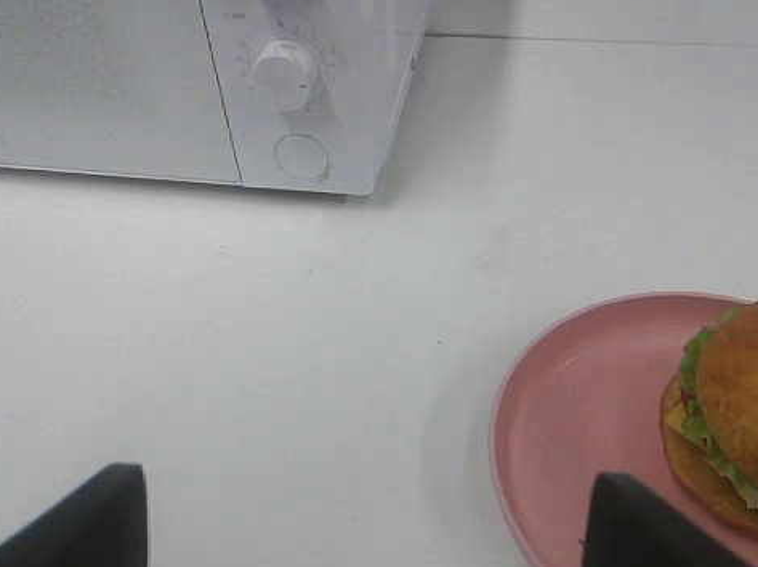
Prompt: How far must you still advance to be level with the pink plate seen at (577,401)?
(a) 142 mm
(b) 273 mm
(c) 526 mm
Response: b

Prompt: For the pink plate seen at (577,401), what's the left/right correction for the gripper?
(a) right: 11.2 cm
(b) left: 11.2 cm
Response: a

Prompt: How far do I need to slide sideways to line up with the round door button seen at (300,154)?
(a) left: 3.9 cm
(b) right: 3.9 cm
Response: a

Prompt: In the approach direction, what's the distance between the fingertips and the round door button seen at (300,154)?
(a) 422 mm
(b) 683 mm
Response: a

